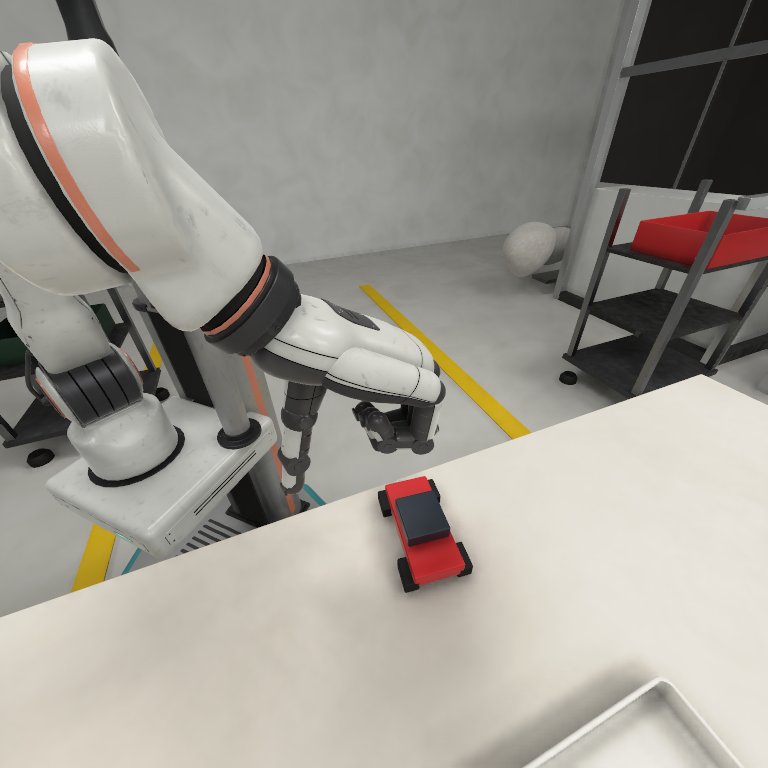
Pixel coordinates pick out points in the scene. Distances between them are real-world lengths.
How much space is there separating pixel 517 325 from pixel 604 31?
15.069ft

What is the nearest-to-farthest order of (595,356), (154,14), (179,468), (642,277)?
(179,468)
(595,356)
(642,277)
(154,14)

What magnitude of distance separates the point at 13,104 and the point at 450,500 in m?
0.50

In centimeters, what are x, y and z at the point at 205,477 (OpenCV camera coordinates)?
(-33.4, 17.5, 64.2)

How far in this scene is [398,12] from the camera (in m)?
3.50

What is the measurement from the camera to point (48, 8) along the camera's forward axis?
2.72m

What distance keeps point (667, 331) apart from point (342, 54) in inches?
161.23

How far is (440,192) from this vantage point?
4.64 metres

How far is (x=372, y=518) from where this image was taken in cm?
46.3

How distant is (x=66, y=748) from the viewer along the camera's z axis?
29.4cm

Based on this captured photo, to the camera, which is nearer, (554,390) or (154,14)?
(554,390)

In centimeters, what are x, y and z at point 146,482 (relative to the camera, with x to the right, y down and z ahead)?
(-44.0, 18.2, 63.4)

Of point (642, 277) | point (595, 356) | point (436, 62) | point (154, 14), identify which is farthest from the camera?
point (436, 62)

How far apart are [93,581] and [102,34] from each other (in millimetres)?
1572

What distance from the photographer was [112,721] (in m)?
0.31

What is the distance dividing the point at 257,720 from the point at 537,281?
13.011ft

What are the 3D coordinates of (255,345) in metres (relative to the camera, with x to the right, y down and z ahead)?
(-0.075, -0.022, 0.199)

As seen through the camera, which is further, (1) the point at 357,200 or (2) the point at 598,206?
(1) the point at 357,200

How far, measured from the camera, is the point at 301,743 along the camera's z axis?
0.29 meters

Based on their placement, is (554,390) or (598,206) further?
(598,206)

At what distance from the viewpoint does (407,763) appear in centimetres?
28.0

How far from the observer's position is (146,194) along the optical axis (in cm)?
12.8

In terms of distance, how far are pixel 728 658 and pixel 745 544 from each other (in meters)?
0.16
